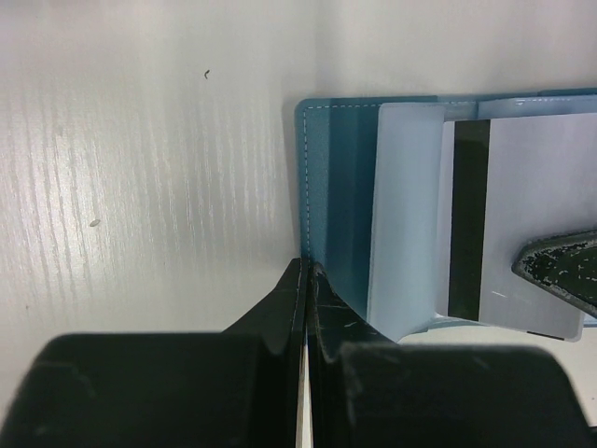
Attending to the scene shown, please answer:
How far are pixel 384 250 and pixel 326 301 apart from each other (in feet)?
0.18

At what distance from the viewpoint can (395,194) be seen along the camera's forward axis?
0.14 m

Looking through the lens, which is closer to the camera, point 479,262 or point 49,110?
point 49,110

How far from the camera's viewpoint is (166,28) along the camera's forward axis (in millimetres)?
123

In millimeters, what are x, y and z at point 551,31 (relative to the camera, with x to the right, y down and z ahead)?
(101, -78, 146)

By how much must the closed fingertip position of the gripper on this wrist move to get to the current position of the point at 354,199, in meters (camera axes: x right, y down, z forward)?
(0.019, -0.029, -0.005)

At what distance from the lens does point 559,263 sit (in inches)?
5.05

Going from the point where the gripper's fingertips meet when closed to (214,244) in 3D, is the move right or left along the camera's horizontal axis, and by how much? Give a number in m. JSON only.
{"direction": "left", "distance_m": 0.036}

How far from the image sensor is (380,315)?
0.499 ft

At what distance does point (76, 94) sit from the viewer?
4.84 inches

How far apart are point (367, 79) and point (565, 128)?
70 mm

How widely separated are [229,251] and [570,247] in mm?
124

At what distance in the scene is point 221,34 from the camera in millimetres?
126

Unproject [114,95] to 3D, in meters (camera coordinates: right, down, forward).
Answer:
(-0.065, -0.045, 0.125)

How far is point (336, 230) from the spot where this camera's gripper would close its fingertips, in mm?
21

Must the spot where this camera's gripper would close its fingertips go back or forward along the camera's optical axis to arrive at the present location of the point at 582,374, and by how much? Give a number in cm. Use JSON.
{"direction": "forward", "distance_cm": 4.6}

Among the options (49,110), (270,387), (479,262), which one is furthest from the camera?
(479,262)

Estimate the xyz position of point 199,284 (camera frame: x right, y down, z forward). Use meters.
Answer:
(-0.042, 0.024, 0.146)

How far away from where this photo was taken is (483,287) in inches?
5.71

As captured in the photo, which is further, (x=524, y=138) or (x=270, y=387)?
(x=524, y=138)

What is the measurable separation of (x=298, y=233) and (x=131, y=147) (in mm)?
70

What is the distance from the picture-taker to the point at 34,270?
134 mm

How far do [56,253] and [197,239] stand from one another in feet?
0.17

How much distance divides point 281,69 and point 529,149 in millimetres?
93

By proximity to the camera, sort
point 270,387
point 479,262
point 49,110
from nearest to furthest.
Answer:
point 270,387 < point 49,110 < point 479,262

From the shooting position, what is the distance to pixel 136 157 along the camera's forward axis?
0.13 meters

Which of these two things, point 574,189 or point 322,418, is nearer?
point 322,418
